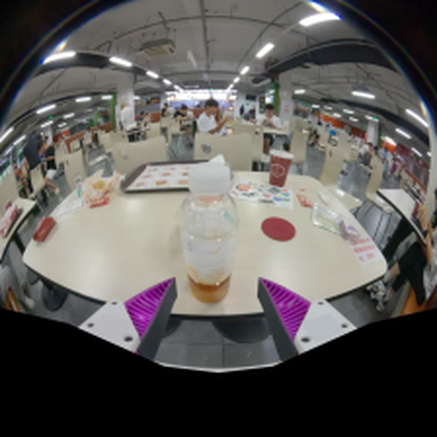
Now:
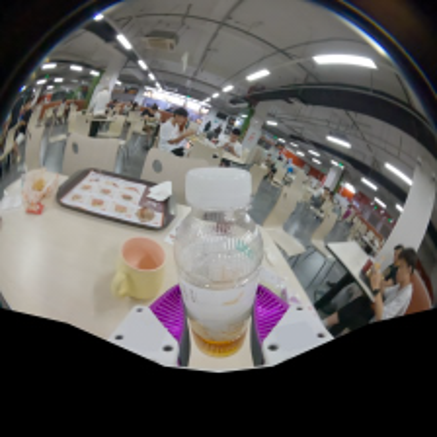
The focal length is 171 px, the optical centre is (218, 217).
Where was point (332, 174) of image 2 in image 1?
[371, 129]
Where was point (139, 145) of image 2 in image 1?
[182, 144]
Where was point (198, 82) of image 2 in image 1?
[214, 73]
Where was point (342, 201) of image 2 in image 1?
[387, 156]
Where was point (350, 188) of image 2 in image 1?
[390, 141]
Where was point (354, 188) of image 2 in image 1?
[393, 140]
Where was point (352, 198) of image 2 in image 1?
[394, 151]
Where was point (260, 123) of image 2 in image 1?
[289, 94]
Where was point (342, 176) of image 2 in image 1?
[380, 130]
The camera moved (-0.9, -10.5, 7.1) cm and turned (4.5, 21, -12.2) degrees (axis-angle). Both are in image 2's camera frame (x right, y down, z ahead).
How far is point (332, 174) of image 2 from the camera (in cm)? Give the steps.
Same point in image 1: (371, 129)
Lens distortion: too large to triangulate
Depth ~ 635.0 cm
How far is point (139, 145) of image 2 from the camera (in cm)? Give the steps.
Same point in image 1: (182, 144)
Lens distortion: too large to triangulate
Depth ~ 396.7 cm
